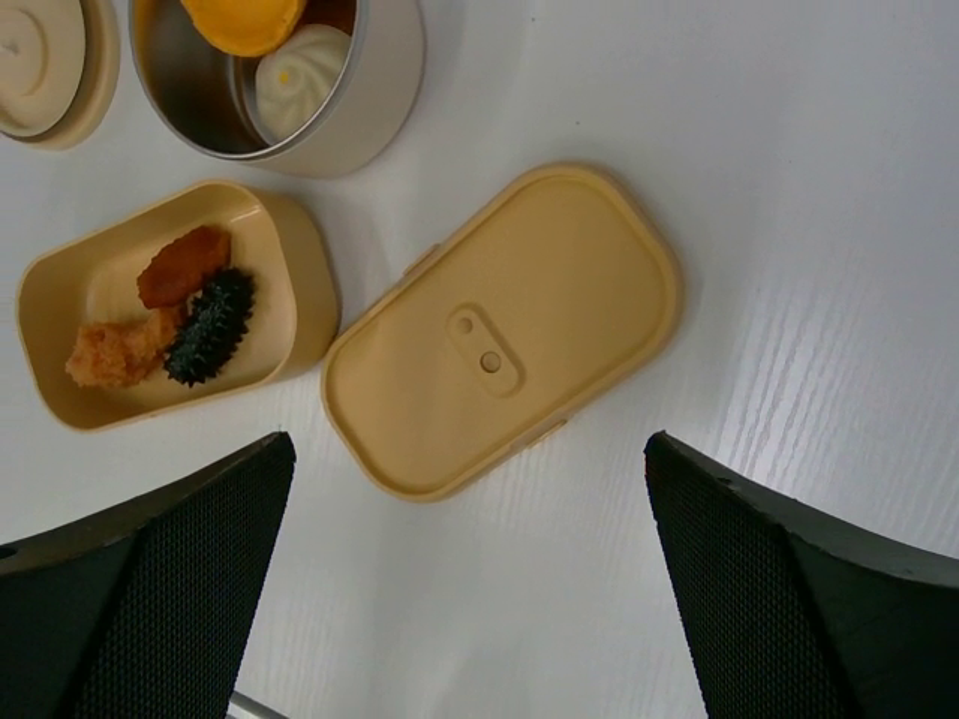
the steel bowl near (382, 75) depth along approach from the fingertips - 16.4 cm
the steel bowl near (382, 75) left or right of hand - left
